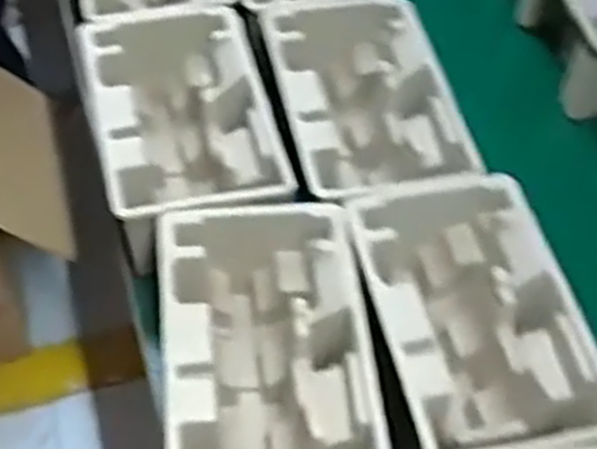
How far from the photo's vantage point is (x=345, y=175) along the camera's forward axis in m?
0.83

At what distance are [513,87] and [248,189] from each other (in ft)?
1.33

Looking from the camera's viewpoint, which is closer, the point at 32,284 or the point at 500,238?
the point at 500,238

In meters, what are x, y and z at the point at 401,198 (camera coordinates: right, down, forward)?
(0.080, -0.020, 0.680)

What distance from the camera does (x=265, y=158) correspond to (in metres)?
0.72

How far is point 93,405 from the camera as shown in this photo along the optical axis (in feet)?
4.73

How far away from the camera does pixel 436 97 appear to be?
76.2 cm

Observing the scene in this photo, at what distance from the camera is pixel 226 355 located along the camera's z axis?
72.2 cm

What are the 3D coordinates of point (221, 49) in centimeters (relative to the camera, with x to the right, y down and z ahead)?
(-6.9, -15.6, 77.7)

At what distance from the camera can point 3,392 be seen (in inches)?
56.44

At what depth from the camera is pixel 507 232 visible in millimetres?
679

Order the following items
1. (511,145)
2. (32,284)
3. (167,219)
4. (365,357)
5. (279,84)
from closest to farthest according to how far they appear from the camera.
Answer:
(365,357) → (167,219) → (279,84) → (511,145) → (32,284)

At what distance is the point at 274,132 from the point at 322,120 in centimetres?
4.2

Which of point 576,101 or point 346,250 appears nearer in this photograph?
point 346,250

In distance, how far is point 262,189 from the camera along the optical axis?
0.68 meters

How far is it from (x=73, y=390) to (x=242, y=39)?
2.875 feet

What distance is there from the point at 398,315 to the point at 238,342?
0.541 feet

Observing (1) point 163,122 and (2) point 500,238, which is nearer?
(2) point 500,238

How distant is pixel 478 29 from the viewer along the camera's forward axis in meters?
0.99

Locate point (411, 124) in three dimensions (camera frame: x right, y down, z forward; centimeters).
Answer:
(9.9, -8.8, 77.0)

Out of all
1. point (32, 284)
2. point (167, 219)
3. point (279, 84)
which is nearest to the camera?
point (167, 219)

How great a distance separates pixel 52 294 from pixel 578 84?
1.03 metres

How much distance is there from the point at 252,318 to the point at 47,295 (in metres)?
0.92
